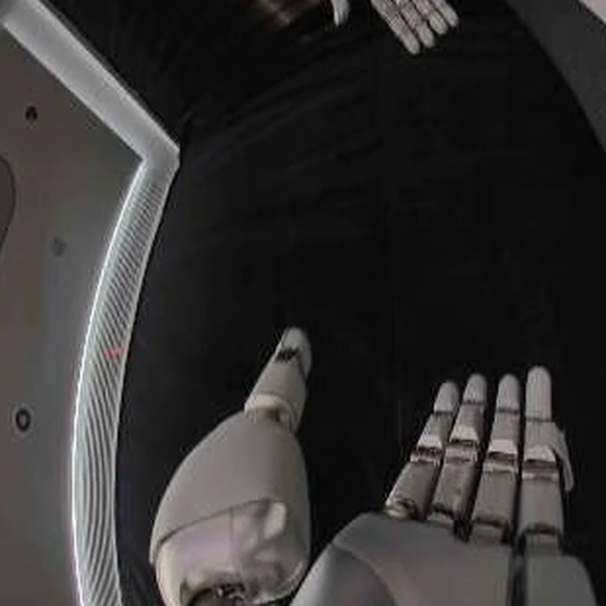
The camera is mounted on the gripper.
(1) Work out whether the spot at (560, 343) or the spot at (253, 143) is the more distant one. Answer in a sentence.
Solution: The spot at (253, 143) is further.
(2) Between the spot at (438, 151) and the spot at (509, 190), what's the distance, in cm? Tell me briefly.
Solution: Just about 26.1 cm.
(3) Let me know the depth of the spot at (509, 190). Use cm. Tell me briefly.
Solution: Somewhere near 62.1 cm.
(4) How far off is the spot at (491, 92) from whoever took this picture, in cm? Answer in a sentence.
Solution: I'd say 75.1 cm.
(5) Based on this photo, what's the distance between the spot at (253, 143) and the spot at (491, 92), in cm? Tell me briefly.
Solution: 114.7 cm
(6) What is the depth value of the spot at (438, 151), in cm? Tell me briefly.
Solution: 78.7 cm or so.
